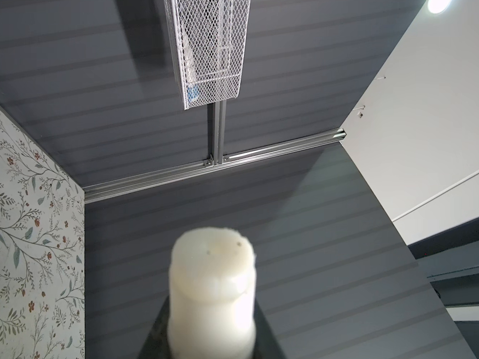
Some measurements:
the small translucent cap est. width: 22 mm
